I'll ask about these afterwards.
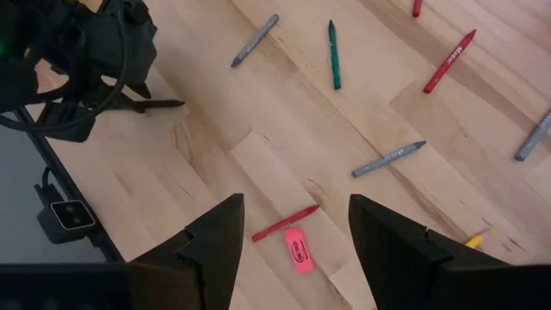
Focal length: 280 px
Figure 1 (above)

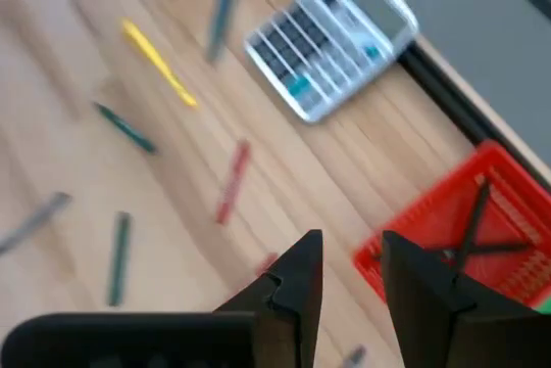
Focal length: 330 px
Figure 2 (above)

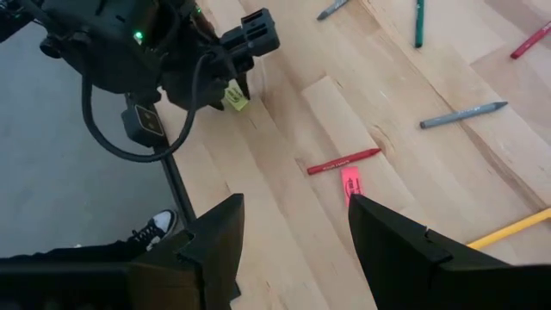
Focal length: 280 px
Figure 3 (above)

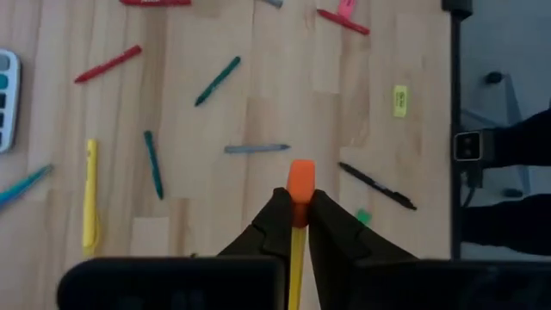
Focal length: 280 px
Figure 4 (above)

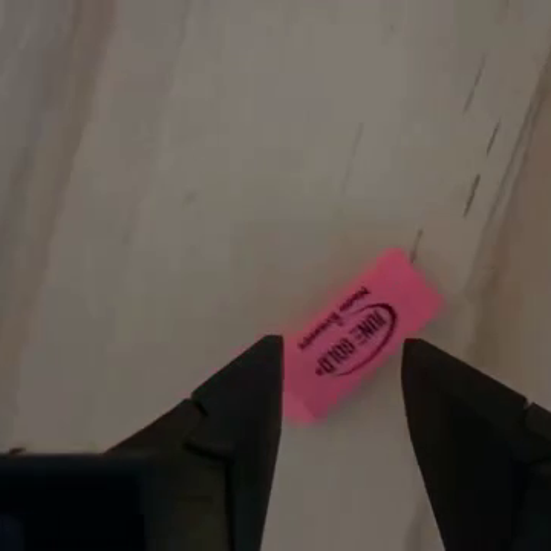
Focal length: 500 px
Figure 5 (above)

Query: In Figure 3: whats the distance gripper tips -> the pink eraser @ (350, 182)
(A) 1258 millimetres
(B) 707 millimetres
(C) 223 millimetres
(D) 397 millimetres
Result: C
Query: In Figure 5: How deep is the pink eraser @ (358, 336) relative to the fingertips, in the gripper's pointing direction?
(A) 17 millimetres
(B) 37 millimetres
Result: A
